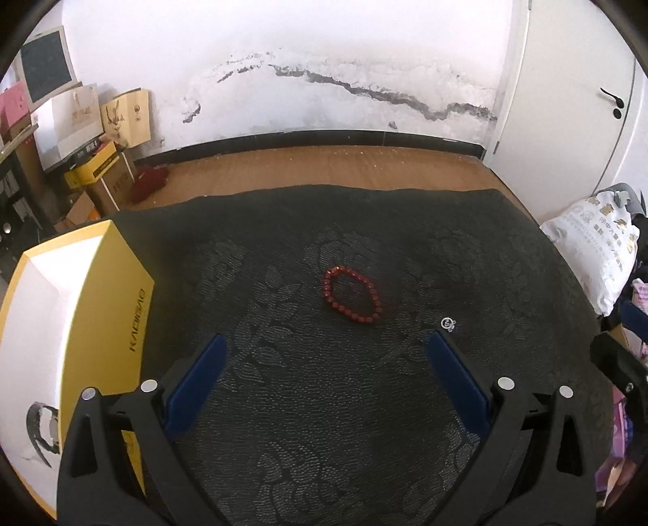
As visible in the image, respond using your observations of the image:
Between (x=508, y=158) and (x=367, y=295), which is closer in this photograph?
(x=367, y=295)

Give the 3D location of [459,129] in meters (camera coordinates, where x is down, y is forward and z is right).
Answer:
(-0.918, 1.359, 0.933)

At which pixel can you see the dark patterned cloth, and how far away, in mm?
(365,425), 176 mm

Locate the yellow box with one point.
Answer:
[81,316]

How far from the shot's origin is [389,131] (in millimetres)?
1370

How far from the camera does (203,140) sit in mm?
1266

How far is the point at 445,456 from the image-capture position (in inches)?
5.92

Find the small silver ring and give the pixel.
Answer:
(448,323)

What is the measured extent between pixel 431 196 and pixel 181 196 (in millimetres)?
1194

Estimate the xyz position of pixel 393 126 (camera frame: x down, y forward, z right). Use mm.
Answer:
(-853, 1349, 432)

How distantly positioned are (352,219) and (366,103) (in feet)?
4.15

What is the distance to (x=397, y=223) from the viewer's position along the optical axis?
1.093 ft

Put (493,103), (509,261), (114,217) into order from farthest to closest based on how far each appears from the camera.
(493,103)
(114,217)
(509,261)

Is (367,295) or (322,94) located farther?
(322,94)

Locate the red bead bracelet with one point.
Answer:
[352,295]

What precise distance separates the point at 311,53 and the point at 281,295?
4.390 ft

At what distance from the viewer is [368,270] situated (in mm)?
280

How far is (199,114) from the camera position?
1128mm

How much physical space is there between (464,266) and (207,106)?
4.864 ft

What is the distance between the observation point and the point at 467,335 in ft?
0.75

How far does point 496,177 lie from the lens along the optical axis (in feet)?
4.47
